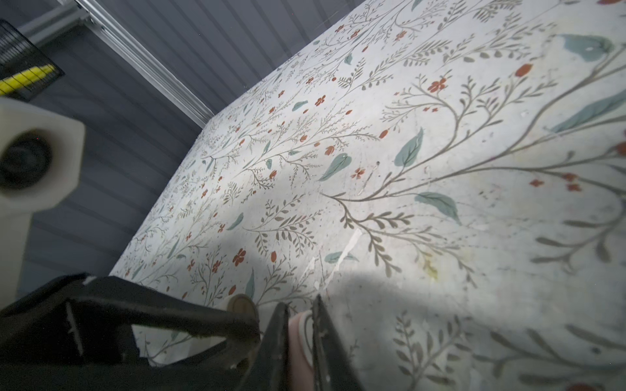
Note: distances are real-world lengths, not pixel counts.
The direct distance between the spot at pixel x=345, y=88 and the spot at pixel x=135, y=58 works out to 69 cm.
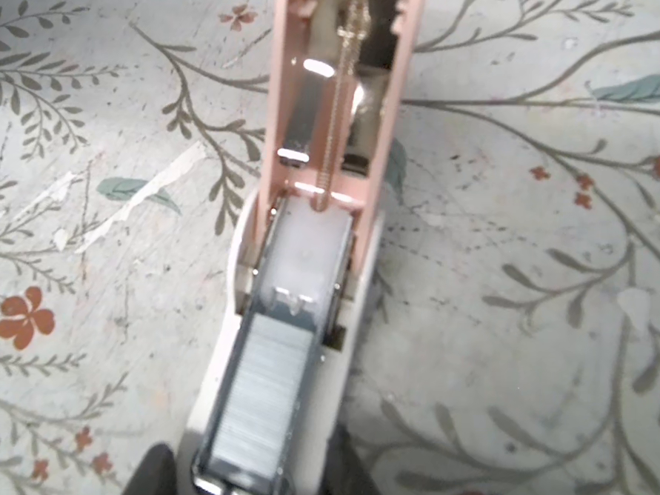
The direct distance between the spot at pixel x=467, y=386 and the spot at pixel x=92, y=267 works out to 9 cm.
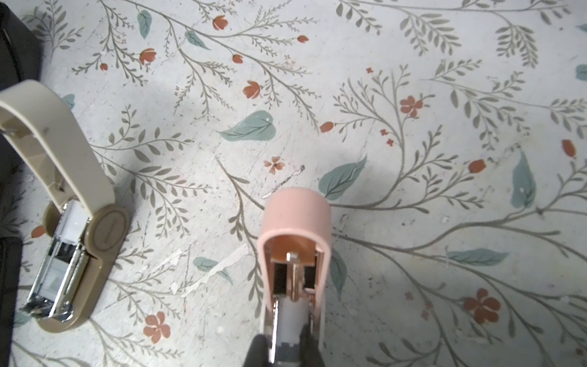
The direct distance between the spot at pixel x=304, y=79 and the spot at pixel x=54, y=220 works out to 15 cm.
